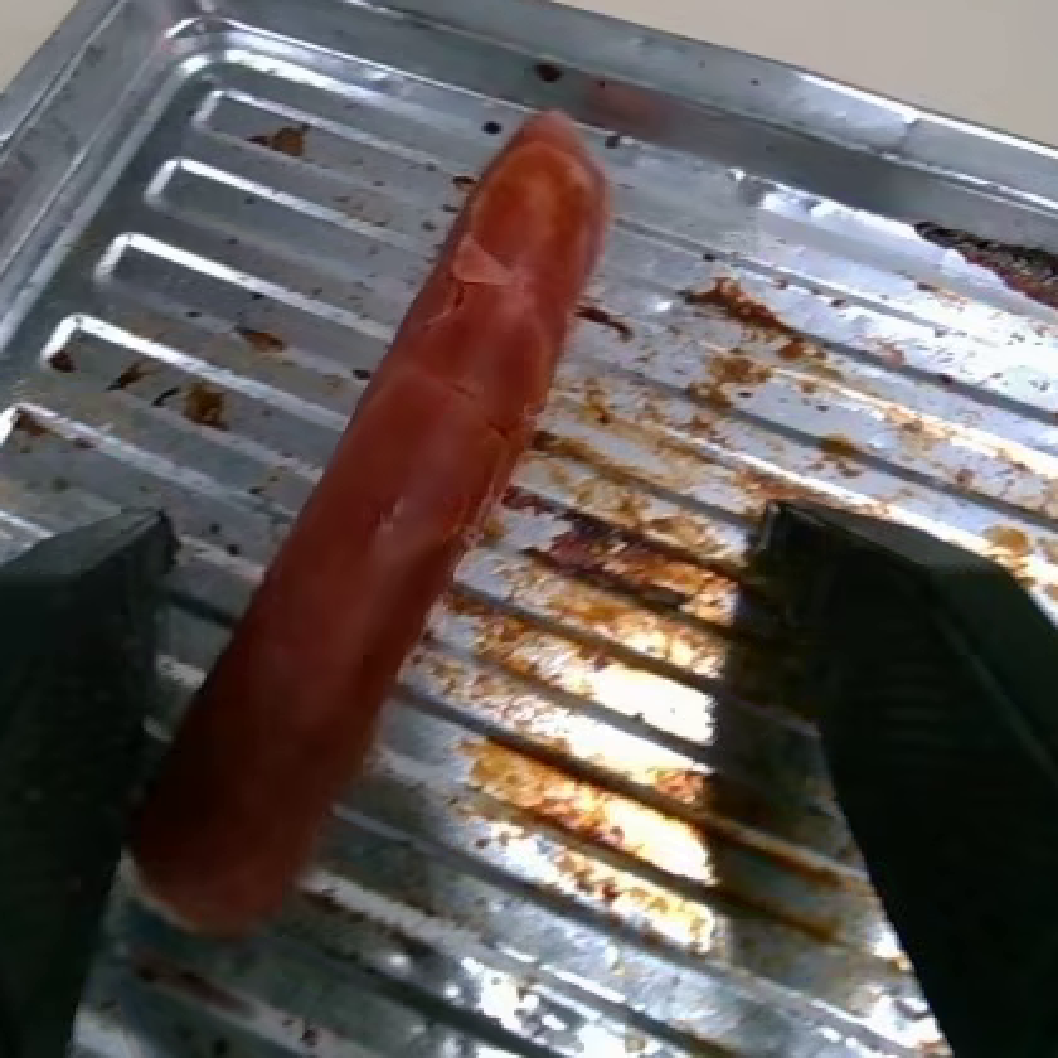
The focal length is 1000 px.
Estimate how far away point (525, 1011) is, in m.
0.090
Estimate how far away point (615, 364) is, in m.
0.124
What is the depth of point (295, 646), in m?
0.092
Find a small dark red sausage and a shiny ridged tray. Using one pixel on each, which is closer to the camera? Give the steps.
Small dark red sausage: at (396, 515), depth ≈ 9.5 cm
Shiny ridged tray: at (948, 331), depth ≈ 12.4 cm
Depths: 9.5 < 12.4
Closer: small dark red sausage
